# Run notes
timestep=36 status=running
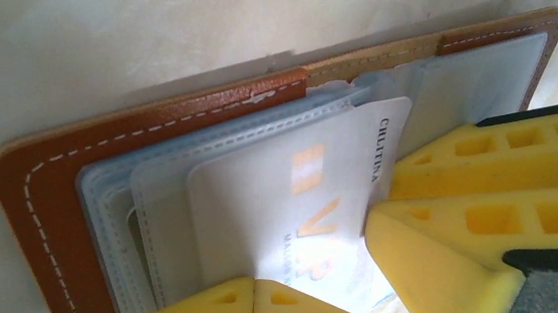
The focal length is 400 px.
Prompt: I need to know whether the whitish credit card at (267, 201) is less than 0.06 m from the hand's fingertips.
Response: yep

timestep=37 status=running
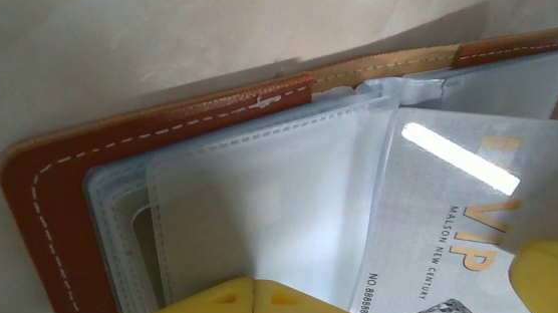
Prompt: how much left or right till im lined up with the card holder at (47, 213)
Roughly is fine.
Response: left 0.03 m

